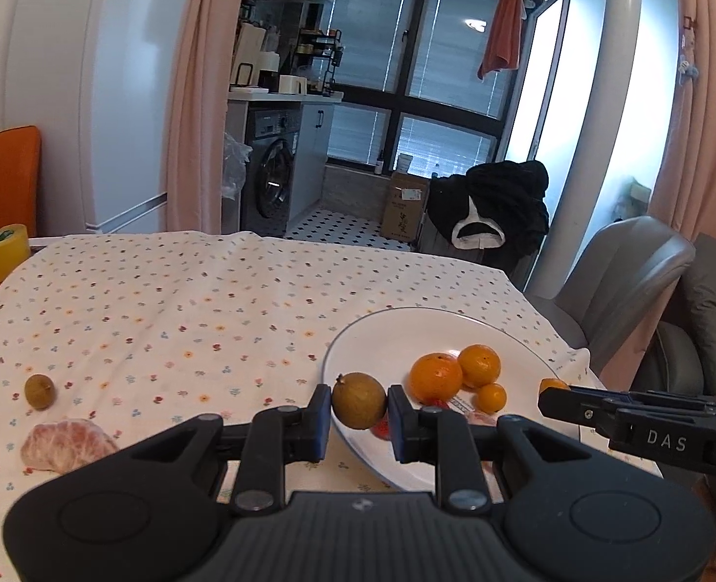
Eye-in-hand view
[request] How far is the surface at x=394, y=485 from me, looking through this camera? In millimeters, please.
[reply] 175 mm.
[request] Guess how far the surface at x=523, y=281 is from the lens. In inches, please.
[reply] 50.6 in.
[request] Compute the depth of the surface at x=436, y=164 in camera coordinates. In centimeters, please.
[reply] 262.8 cm.
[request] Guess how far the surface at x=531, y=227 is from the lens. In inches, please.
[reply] 42.3 in.
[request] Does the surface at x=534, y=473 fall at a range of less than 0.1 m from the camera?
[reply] Yes.
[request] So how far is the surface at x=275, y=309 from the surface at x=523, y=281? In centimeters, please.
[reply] 117.9 cm.
